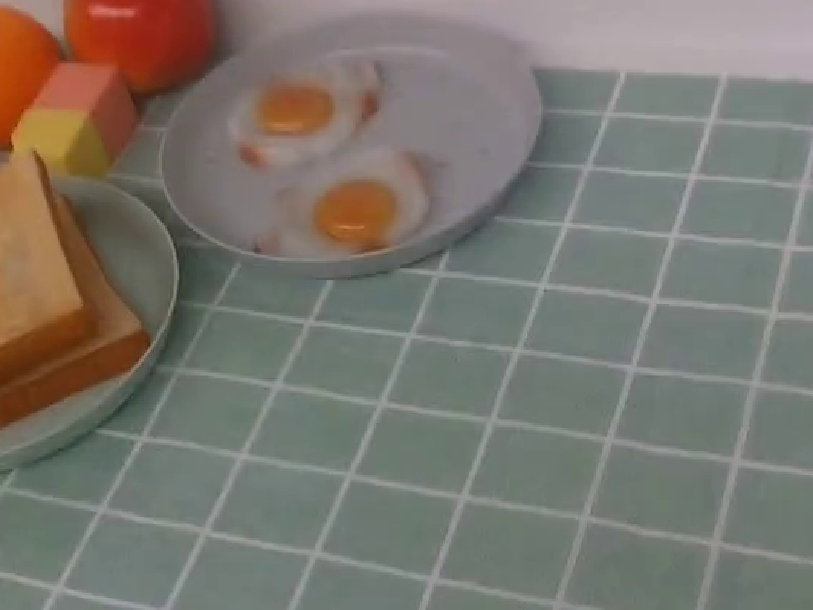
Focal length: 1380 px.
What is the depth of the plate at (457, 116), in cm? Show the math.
True span ≈ 18.7 cm
Opposite edges: (168, 198), (540, 96)
Span in the image = √((540 - 168)² + (198 - 96)²) = 386 px
Distance from the camera = focal length · true span / span in the image = 1380 · 18.7 / 386 = 66.9 cm
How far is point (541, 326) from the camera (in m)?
0.594
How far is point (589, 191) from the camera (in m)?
0.641
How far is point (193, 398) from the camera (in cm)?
60.7
